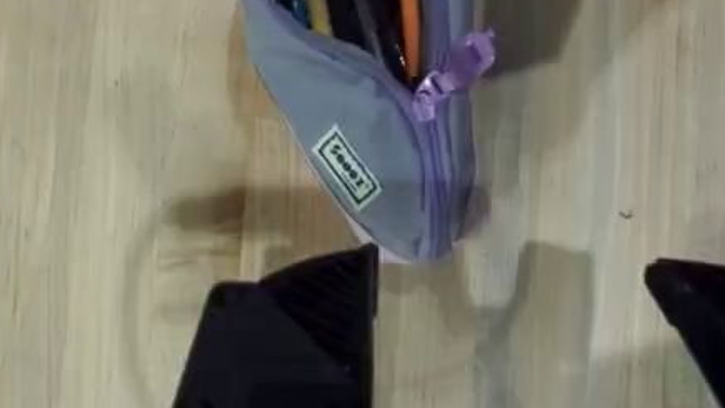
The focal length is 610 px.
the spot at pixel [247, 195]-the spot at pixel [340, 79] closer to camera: spot at pixel [340, 79]
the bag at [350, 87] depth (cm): 27.4
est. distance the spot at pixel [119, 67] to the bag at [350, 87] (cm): 15.3
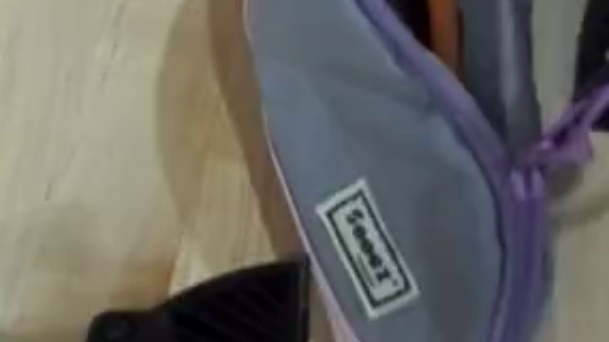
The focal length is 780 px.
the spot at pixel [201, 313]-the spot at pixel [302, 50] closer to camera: spot at pixel [201, 313]
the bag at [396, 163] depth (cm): 24.0
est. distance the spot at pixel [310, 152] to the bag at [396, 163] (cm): 3.1
